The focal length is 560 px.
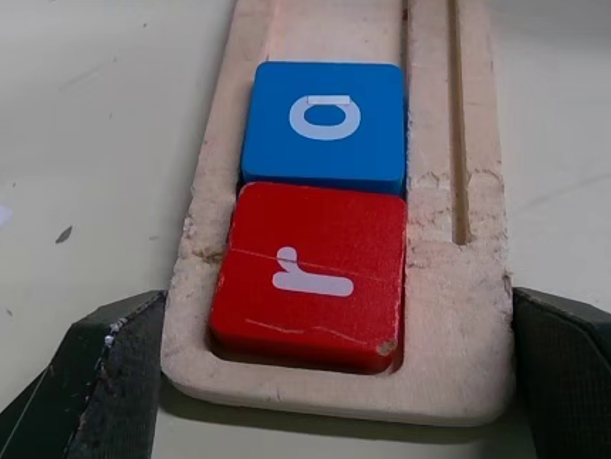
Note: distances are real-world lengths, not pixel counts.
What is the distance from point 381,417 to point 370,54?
3.68 inches

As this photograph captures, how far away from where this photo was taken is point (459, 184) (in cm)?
11.8

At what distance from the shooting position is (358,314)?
9.4cm

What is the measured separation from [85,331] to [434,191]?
0.238 feet

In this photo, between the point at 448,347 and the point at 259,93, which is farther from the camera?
the point at 259,93

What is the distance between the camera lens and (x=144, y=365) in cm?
8.5

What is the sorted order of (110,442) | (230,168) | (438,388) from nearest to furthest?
(110,442) → (438,388) → (230,168)

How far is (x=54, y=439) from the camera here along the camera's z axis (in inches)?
2.37

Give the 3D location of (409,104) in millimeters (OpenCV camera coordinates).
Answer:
(24, -28, 129)

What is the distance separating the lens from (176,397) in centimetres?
10.1

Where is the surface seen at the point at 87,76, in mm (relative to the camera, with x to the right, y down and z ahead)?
(-59, -42, 155)

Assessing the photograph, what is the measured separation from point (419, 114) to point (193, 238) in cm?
5.7

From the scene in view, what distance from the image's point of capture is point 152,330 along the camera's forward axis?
3.57 inches

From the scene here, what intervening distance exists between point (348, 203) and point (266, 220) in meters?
0.016

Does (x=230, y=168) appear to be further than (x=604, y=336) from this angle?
Yes

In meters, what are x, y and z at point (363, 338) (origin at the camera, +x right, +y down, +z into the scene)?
(0.010, 0.018, 0.092)

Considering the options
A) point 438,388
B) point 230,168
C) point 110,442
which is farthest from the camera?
point 230,168

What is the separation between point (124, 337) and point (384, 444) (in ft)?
0.161

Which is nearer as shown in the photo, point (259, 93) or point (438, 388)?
point (438, 388)

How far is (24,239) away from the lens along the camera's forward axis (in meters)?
0.124

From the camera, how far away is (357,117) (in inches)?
4.71

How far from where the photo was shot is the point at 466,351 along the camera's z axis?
9.5 cm

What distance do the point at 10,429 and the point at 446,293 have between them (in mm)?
73
